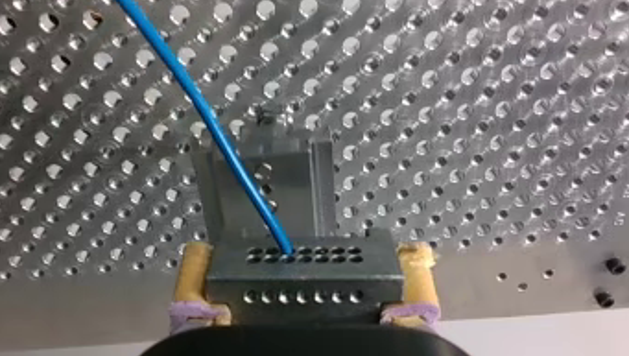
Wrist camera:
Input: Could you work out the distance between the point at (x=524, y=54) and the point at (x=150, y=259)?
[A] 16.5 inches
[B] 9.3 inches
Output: [B] 9.3 inches
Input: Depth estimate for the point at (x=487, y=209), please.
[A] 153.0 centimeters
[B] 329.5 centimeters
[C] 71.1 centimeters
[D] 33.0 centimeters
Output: [D] 33.0 centimeters
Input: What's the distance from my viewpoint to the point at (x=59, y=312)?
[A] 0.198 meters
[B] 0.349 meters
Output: [B] 0.349 meters
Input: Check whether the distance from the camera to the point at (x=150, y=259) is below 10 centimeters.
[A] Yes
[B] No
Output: [B] No
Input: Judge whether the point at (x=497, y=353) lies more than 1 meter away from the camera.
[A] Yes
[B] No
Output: [B] No
